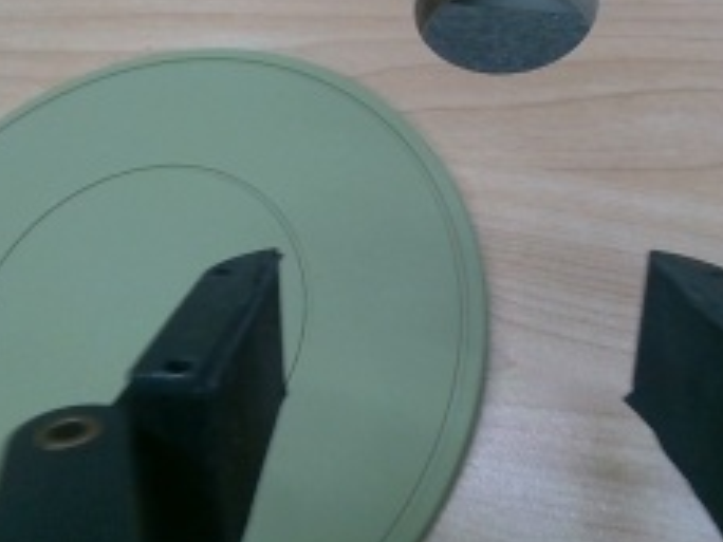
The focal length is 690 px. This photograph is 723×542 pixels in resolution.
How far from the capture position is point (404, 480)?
140 millimetres

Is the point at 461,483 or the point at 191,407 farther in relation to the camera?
the point at 461,483

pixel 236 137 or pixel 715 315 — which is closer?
pixel 715 315

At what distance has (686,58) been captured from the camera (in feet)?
0.550

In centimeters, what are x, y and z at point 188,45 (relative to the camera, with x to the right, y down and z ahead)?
(-5.0, -6.5, 20.1)

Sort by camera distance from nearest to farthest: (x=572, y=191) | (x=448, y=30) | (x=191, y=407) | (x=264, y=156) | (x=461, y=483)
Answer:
(x=191, y=407) → (x=461, y=483) → (x=572, y=191) → (x=264, y=156) → (x=448, y=30)

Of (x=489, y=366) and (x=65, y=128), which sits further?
(x=65, y=128)

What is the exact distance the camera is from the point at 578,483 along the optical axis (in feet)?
0.438

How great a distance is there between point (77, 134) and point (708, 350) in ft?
0.566

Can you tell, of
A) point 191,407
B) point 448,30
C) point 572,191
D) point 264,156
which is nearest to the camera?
point 191,407

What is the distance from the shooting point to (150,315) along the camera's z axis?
0.167 meters

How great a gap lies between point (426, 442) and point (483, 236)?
0.049 metres

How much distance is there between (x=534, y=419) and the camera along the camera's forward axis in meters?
0.140

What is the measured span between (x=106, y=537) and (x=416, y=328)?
102 mm

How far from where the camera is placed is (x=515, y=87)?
174 millimetres

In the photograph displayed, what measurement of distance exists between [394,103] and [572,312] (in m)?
0.072

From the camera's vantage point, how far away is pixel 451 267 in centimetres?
15.7

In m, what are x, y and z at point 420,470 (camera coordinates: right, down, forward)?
(0.012, 0.041, 0.140)

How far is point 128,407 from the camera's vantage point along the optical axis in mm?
72

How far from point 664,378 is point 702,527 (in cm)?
5.4

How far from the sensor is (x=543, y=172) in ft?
0.534

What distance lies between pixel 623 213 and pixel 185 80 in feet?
0.405

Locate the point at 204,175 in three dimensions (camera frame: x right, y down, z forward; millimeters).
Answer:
(-40, -25, 181)
